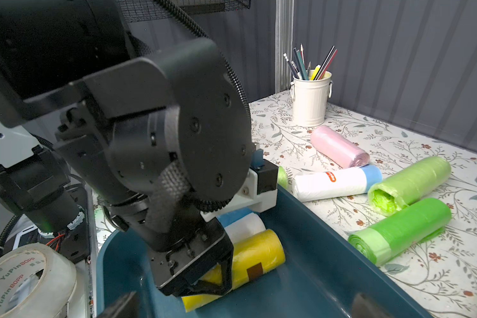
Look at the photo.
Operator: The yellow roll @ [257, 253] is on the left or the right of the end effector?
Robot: right
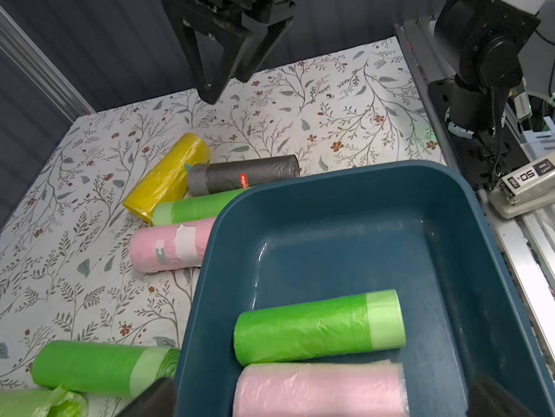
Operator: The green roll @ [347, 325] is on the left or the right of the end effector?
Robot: right
